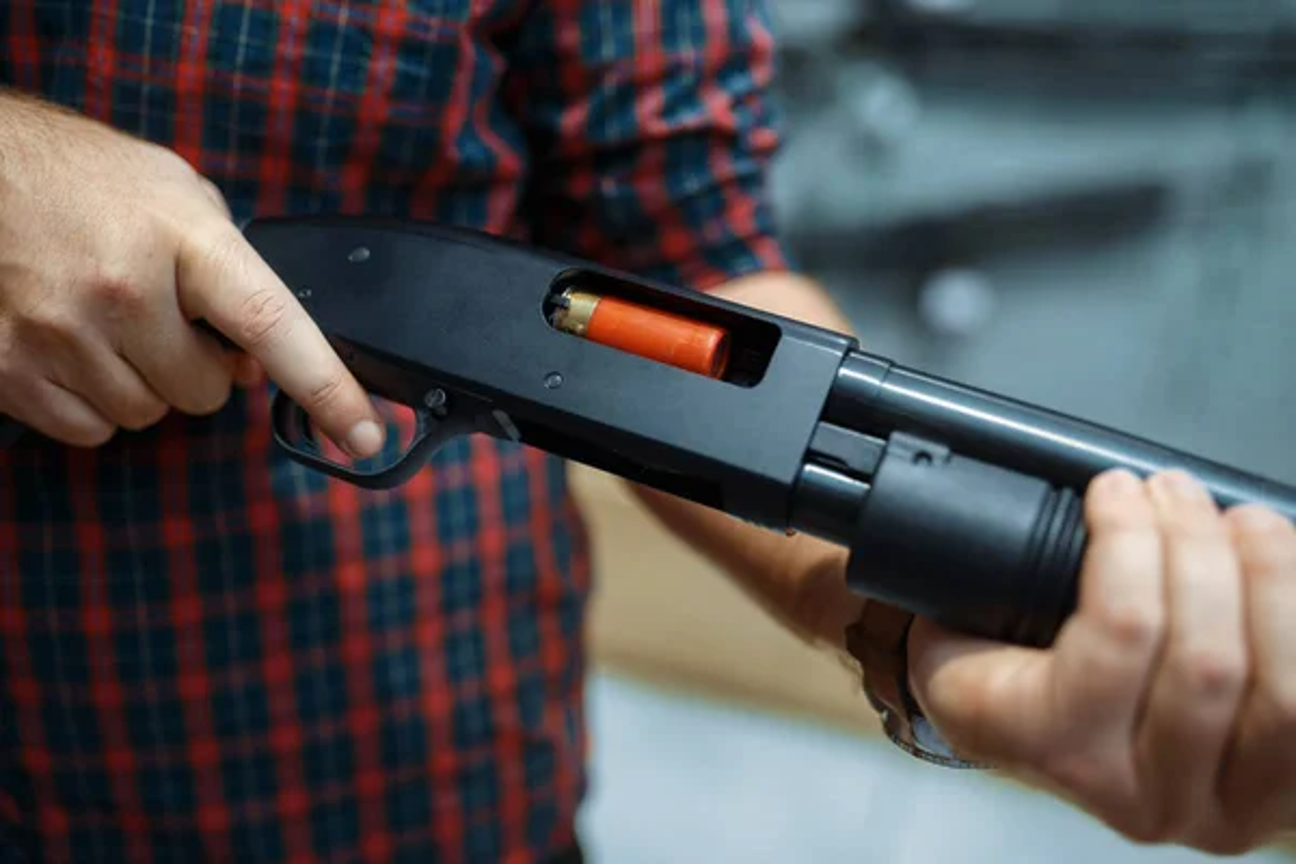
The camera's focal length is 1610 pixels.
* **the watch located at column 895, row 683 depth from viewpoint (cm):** 57.3
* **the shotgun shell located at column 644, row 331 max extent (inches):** 2.4
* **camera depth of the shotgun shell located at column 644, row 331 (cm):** 56.8
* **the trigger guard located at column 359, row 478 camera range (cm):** 60.8
